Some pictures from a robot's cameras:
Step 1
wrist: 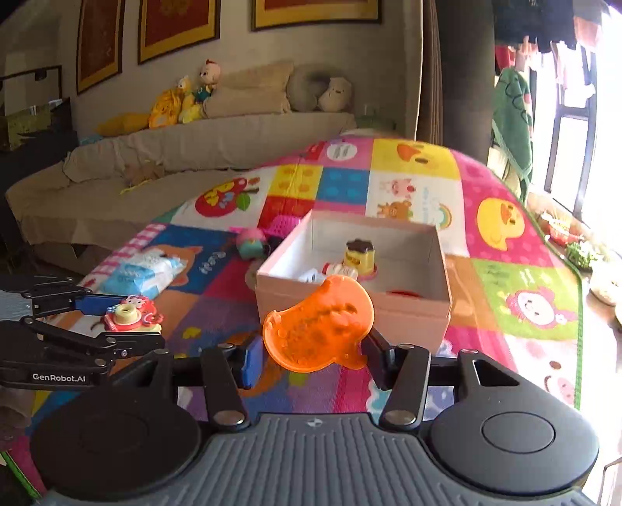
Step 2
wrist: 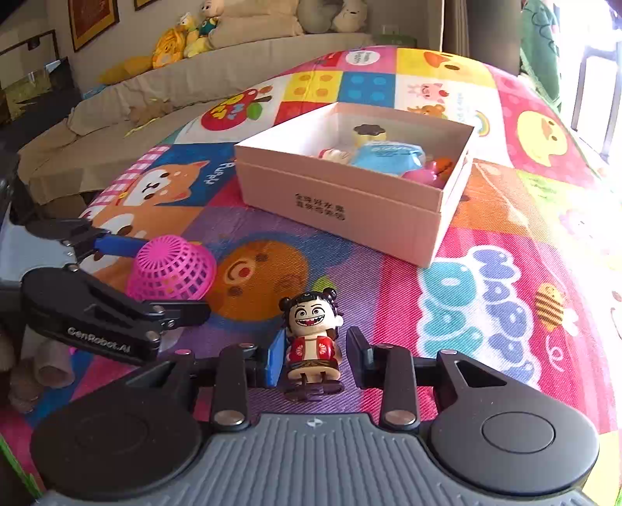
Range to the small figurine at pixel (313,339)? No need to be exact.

roughly 0.13 m

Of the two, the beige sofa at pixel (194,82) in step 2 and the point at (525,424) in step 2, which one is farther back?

the beige sofa at pixel (194,82) in step 2

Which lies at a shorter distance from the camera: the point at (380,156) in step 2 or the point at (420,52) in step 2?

the point at (380,156) in step 2

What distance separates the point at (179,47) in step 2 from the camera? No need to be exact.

roughly 1.17 m

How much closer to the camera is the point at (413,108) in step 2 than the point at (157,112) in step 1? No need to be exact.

1.02 m

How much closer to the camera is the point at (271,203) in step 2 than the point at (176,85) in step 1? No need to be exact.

1.14 m

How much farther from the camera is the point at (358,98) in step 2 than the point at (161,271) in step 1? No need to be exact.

0.08 m

